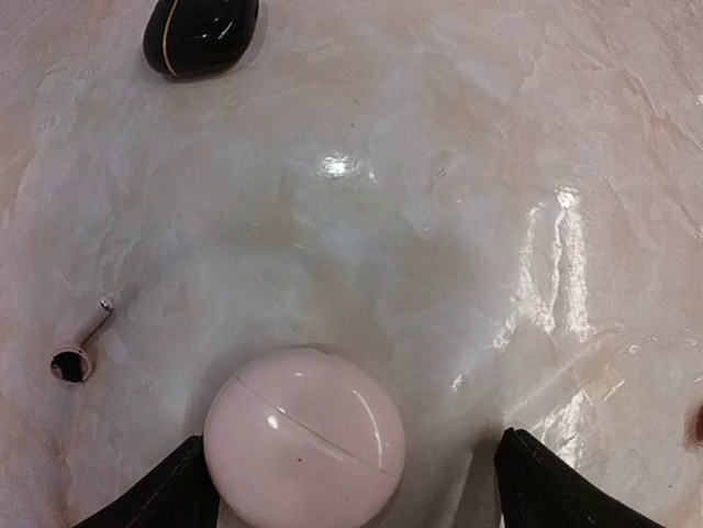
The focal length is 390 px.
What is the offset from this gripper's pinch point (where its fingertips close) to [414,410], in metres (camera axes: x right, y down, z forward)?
(0.016, -0.011, 0.006)

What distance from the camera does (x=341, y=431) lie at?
0.270ft

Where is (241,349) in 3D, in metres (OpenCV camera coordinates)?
(-0.032, 0.024, 0.105)

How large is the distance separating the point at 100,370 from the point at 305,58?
0.432ft

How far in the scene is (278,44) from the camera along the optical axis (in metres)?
0.14

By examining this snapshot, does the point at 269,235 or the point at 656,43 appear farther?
the point at 656,43

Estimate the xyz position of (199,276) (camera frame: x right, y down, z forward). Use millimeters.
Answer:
(-46, 4, 111)

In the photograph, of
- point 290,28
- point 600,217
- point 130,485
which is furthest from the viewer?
point 290,28

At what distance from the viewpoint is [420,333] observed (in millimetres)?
106

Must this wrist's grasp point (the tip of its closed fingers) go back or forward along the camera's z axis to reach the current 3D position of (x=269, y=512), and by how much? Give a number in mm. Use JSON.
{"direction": "back", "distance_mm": 18}

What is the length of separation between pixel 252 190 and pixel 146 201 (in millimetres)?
38

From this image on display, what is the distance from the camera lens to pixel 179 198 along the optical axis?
0.12 metres

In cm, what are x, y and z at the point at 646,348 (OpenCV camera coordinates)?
(9.8, 2.8, 10.2)

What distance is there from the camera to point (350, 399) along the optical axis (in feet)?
0.28

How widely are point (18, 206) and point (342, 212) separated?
13.9 centimetres

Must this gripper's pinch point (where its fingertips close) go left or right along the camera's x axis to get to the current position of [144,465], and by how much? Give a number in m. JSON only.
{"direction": "left", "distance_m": 0.065}

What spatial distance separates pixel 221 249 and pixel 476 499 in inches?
4.16

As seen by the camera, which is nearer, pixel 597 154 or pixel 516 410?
pixel 516 410

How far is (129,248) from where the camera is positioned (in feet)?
0.37

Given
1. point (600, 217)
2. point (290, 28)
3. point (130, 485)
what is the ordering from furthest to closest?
point (290, 28)
point (600, 217)
point (130, 485)

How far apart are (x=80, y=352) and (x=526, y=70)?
0.621 ft

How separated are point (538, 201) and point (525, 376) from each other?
0.06 m

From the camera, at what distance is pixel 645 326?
4.10 inches

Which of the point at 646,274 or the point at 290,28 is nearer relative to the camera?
the point at 646,274

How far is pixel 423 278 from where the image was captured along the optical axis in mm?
110

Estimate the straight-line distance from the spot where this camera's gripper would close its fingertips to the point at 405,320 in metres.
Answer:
0.04

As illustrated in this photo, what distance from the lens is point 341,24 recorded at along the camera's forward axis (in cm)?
13.8
